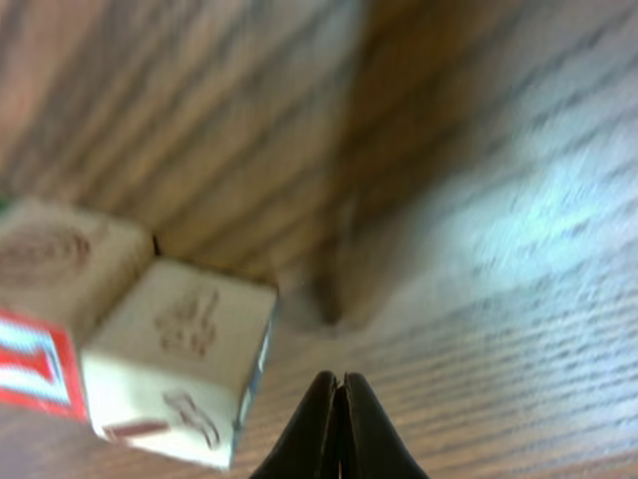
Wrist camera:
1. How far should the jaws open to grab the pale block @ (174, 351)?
It's about 1.2 inches across.
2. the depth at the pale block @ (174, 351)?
Somewhere near 3.2 inches.
